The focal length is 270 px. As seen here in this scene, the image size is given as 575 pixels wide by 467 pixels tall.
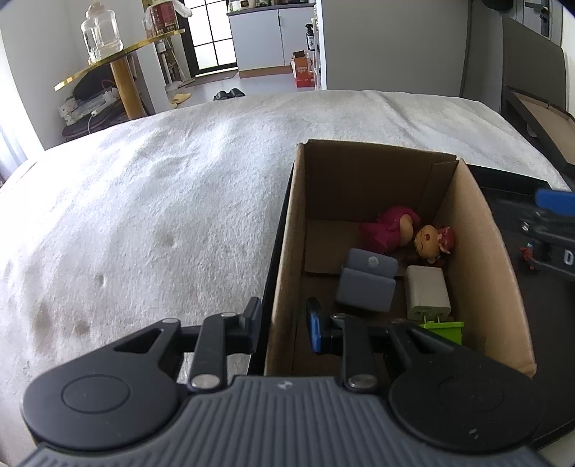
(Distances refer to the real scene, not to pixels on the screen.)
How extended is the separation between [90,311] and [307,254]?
0.24 metres

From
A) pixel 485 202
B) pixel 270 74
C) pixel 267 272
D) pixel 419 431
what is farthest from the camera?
pixel 270 74

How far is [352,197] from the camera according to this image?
0.771 ft

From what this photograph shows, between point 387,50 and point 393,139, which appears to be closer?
point 393,139

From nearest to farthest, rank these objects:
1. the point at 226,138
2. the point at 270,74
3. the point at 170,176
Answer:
the point at 170,176 → the point at 226,138 → the point at 270,74

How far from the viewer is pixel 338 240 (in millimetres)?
241

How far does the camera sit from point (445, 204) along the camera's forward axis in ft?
0.70

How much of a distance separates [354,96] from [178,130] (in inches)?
15.77

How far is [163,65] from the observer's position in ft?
7.17

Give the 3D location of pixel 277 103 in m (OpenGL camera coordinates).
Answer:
(-0.013, 0.302, -0.544)

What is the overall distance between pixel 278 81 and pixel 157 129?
183.9 cm

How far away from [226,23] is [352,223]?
2981 mm

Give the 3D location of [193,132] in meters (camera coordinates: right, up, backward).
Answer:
(-0.182, 0.216, -0.493)

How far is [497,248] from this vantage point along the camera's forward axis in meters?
0.13

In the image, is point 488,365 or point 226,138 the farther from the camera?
point 226,138

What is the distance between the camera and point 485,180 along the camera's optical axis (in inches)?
10.78

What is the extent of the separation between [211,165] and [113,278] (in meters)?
0.22

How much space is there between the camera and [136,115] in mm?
828

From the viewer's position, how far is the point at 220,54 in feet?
7.77

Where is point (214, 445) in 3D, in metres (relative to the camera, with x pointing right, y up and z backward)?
(-0.013, -0.039, -0.039)

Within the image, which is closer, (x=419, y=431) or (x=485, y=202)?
(x=419, y=431)

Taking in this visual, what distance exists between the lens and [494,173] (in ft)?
0.86

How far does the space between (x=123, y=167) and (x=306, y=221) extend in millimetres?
395
